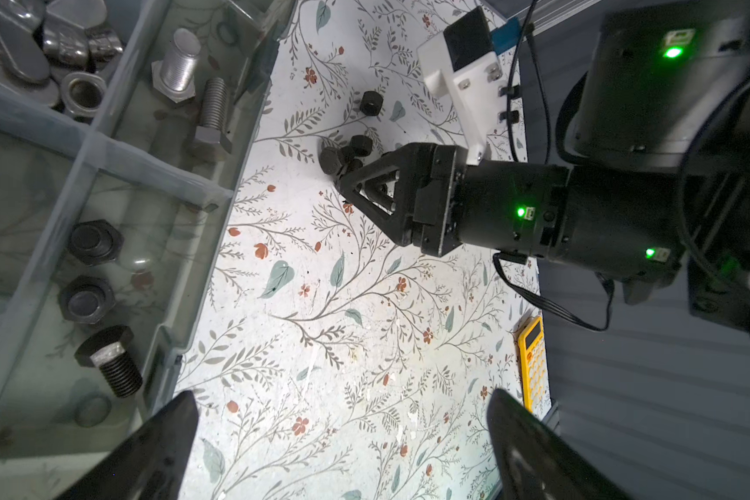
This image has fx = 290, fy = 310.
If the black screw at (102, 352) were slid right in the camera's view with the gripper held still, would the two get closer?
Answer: yes
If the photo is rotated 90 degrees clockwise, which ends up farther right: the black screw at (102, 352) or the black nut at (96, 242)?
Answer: the black nut
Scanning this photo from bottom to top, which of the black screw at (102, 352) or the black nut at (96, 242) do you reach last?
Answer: the black nut
